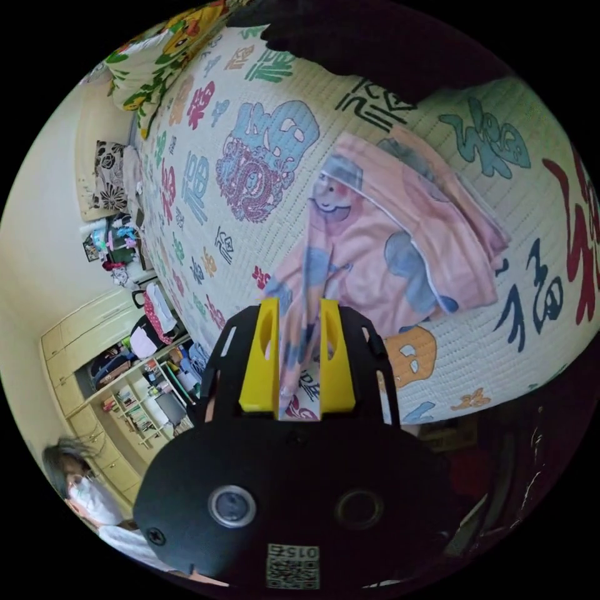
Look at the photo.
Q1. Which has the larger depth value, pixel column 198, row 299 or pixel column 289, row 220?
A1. pixel column 198, row 299

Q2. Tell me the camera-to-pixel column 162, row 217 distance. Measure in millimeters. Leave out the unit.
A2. 449

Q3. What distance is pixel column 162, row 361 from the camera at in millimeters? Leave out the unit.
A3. 1863

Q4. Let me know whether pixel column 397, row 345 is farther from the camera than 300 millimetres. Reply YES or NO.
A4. NO

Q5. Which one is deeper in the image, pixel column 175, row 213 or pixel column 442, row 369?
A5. pixel column 175, row 213

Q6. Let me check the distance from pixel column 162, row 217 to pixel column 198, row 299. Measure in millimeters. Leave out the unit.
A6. 331

